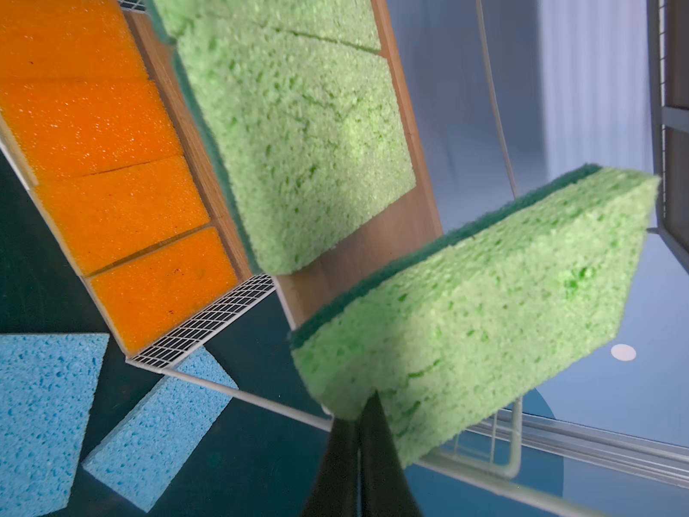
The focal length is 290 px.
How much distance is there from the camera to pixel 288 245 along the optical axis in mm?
96

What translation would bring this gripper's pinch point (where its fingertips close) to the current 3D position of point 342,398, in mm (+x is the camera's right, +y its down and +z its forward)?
(-2, -10, -18)

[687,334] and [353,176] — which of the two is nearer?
[353,176]

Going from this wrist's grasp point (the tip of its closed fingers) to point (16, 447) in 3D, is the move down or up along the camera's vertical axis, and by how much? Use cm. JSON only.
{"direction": "down", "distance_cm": 8.3}

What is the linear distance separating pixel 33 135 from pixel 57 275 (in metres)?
0.10

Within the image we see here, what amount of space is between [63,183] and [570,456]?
0.69 m

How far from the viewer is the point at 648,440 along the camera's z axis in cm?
41.5

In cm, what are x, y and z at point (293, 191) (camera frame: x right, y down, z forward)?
(-1.7, -2.2, 9.8)

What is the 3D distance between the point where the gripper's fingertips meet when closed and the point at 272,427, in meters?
0.37

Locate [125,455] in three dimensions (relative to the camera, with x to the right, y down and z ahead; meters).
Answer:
(-0.194, 0.162, 0.274)

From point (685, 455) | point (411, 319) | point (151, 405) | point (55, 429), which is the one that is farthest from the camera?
point (685, 455)

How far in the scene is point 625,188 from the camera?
0.08 metres

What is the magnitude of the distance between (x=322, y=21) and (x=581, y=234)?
0.12 m

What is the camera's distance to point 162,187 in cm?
28.1

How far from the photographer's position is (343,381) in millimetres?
78

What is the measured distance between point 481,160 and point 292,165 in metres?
0.33

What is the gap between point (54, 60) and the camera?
223 millimetres

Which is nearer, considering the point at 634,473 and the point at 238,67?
the point at 238,67

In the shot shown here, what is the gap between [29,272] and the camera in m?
0.24

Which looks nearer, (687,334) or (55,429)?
(55,429)

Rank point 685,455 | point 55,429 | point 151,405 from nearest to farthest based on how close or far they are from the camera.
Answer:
point 55,429, point 151,405, point 685,455

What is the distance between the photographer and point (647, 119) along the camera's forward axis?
26.1 centimetres

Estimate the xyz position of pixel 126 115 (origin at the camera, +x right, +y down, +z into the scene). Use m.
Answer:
(-0.196, -0.121, 0.259)

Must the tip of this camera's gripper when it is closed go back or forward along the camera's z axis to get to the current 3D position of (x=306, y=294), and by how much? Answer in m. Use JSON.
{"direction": "forward", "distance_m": 0.023}

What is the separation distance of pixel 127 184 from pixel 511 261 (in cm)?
30.5

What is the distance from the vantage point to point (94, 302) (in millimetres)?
262

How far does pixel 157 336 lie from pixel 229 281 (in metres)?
0.08
